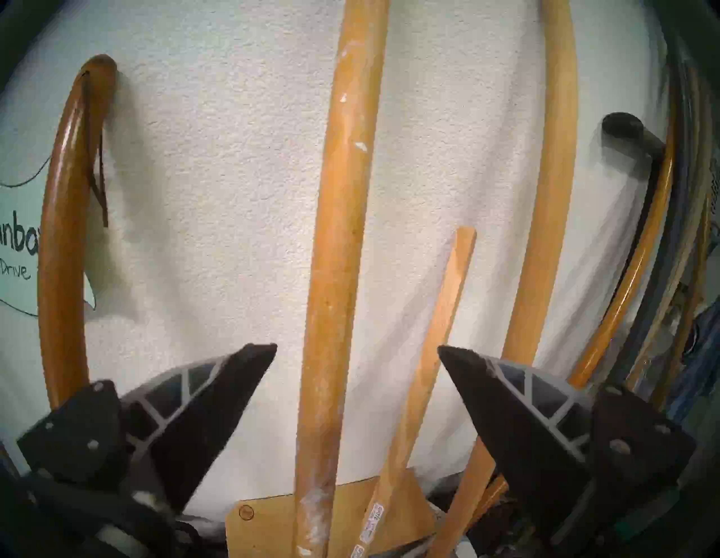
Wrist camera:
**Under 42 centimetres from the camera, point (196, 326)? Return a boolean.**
true

